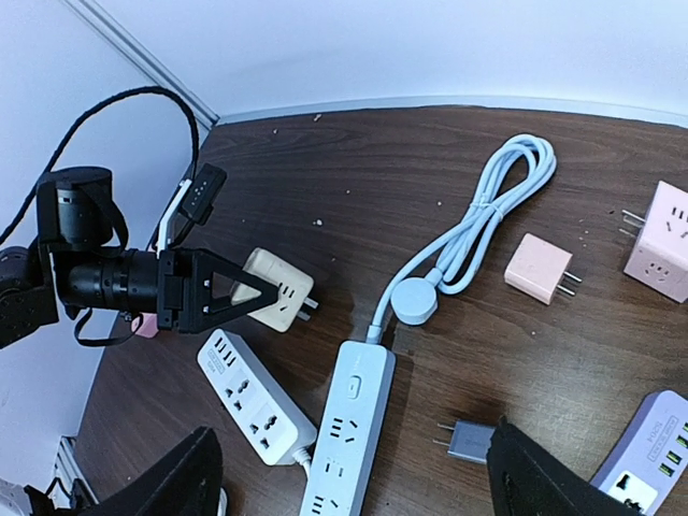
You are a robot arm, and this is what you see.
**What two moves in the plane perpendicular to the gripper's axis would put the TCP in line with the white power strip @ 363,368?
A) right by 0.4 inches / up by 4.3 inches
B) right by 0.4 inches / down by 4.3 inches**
B

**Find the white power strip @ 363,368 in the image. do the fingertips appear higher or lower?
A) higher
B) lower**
B

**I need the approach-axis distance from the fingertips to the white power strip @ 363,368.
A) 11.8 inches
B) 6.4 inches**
B

